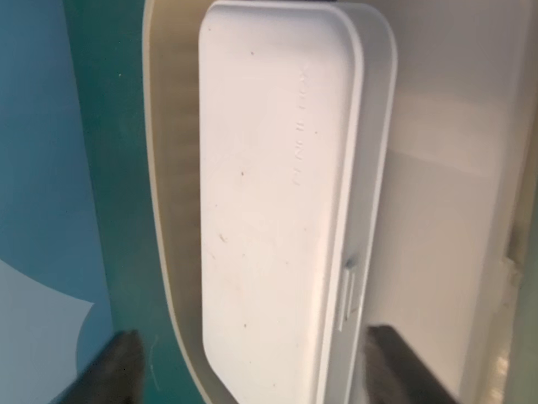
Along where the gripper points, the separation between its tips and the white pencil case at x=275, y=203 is 64 millimeters.
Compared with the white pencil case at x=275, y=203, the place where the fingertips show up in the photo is lower.
